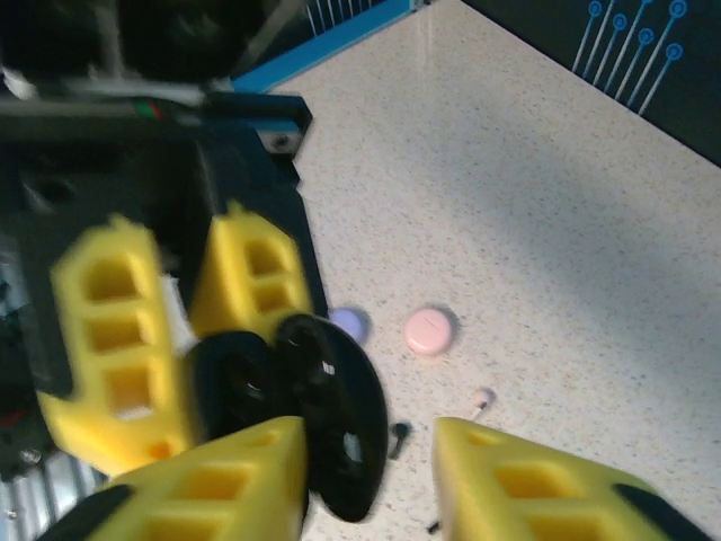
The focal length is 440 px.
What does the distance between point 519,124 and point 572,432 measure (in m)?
0.380

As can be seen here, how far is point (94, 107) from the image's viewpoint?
0.103 m

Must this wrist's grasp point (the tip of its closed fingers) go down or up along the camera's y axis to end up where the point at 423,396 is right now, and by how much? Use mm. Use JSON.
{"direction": "down", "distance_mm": 82}

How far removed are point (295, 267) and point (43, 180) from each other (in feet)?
0.193

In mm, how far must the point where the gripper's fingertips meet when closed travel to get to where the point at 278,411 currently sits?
21

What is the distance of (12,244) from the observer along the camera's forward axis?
84mm

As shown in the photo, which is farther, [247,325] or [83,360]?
[247,325]

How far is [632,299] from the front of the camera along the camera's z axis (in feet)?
1.449

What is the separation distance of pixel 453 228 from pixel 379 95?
0.250 metres

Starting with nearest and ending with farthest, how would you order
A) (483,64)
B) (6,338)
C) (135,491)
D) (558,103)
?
1. (135,491)
2. (6,338)
3. (558,103)
4. (483,64)

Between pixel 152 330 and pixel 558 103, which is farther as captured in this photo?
pixel 558 103

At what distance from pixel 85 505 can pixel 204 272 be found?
0.224 ft

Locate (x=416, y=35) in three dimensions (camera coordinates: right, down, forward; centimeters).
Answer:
(8.4, -37.3, 68.3)

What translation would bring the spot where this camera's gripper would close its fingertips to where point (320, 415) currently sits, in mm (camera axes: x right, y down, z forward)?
(-11, -3, 7)

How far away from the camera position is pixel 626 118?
21.65 inches

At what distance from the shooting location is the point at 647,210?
487 mm

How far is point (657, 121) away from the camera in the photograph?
21.05 inches

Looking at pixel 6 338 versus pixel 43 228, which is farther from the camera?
pixel 6 338

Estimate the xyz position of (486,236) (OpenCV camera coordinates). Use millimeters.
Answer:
(140, -44, 498)

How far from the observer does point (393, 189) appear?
1.794 ft

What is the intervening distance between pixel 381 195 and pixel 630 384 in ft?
1.088

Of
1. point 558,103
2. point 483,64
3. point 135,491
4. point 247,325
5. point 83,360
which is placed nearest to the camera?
point 135,491

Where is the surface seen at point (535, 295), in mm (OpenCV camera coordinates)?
(180, 22, 457)

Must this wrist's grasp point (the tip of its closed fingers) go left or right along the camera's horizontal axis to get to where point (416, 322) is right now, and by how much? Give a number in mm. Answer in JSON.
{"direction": "right", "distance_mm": 53}

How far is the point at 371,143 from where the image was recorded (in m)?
0.588

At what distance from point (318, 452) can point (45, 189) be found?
0.082 meters

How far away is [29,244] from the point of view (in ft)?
0.281
